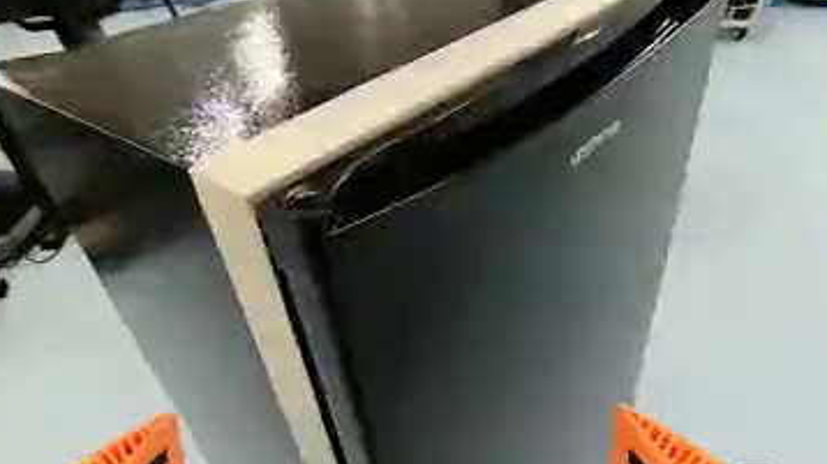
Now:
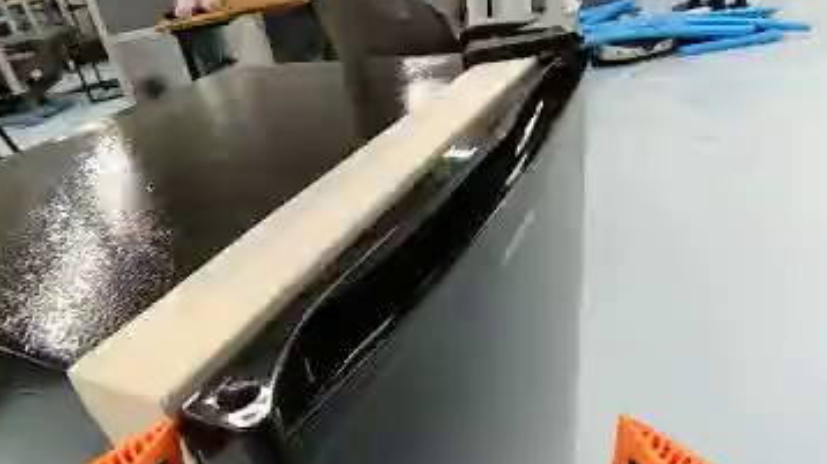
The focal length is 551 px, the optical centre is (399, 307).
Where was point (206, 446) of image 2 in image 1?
[273, 232]
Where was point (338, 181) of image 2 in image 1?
[433, 62]
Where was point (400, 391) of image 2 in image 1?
[441, 240]
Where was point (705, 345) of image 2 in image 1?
[824, 329]
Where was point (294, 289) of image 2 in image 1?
[368, 137]
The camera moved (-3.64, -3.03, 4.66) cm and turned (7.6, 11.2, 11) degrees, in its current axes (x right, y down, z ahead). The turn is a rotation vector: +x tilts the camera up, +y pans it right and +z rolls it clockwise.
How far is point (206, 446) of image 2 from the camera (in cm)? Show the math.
In image 1: (273, 232)
Lens distortion: small
Without the rotation = (273, 232) rotated by (-7.6, -11.2, -11) degrees = (149, 340)
Shift in y = 340 - 446 = -106 px
Pixels from centre = 340 - 307 = 33 px
Depth = (focal length * move down - pixels from centre * move ahead) / shift = (551 * (-3.03) - 33 * 4.66) / (-106) = (-1669.53 - 153.78) / (-106) = -1823.31 / (-106) = 17.2 cm
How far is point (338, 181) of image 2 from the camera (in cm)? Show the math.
In image 1: (433, 62)
Lens distortion: small
Without the rotation = (433, 62) rotated by (-7.6, -11.2, -11) degrees = (287, 150)
Shift in x = 287 - 338 = -51 px
Pixels from centre = 287 - 399 = -112 px
Depth = (focal length * move right - pixels from centre * move ahead) / shift = (551 * (-3.64) - (-112) * 4.66) / (-51) = (-2005.64 - (-521.92)) / (-51) = -1483.72 / (-51) = 29.1 cm
